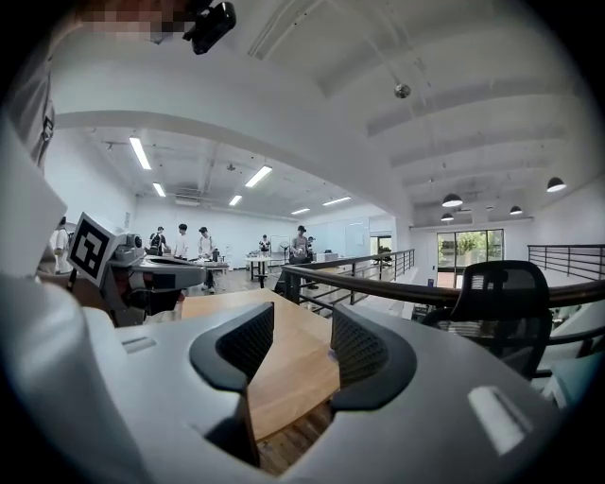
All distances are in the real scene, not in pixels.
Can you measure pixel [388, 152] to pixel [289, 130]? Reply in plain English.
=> Pixel [388, 152] and pixel [289, 130] are 346 cm apart.
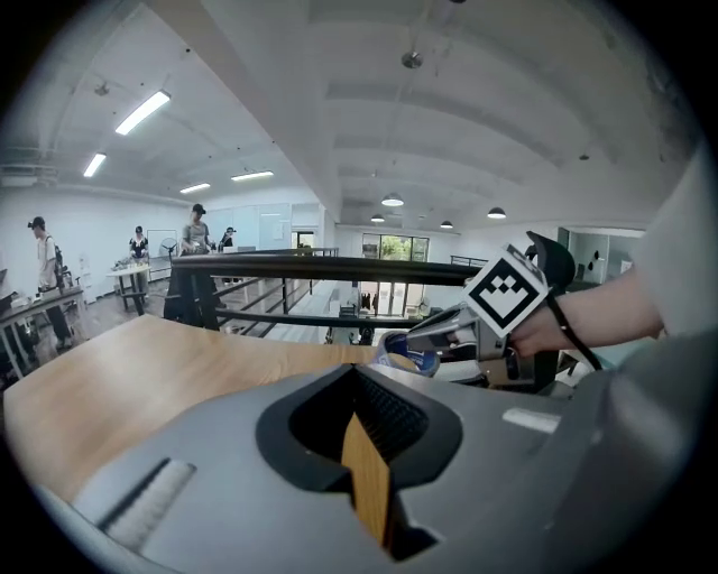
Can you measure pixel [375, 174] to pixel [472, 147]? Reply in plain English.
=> Pixel [375, 174] and pixel [472, 147] are 301 cm apart.
